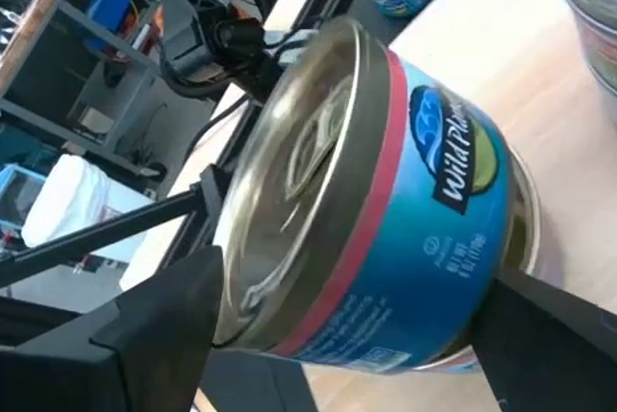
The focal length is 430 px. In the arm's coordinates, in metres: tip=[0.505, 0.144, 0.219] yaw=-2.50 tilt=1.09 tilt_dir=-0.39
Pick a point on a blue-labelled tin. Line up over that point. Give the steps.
Blue-labelled tin: pixel (374, 196)
Going straight down, the gripper lands at: (474, 311)
Gap right in the picture ≈ 0.028 m (as if seen from straight overhead; perspective puts the point's pixel left of the landing spot)
Gap up in the picture ≈ -0.001 m
Picture right, in the arm's axes = (cos(yaw), sin(yaw)) = (cos(-2.50), sin(-2.50)) = (-0.801, -0.598)
Picture up, in the arm's axes = (-sin(yaw), cos(yaw)) = (0.598, -0.801)
Move = gap right × picture right + gap up × picture up = 0.028 × (-0.801, -0.598) + (-0.001) × (0.598, -0.801) = (-0.023, -0.016) m
Goal = tip + move = (0.505, 0.144) + (-0.023, -0.016) = (0.482, 0.128) m
Length of the move = √((-0.023)² + (-0.016)²) = 0.028 m
Lined up before the move (within 0.02 m)? 0.028 ≥ 0.02, so no
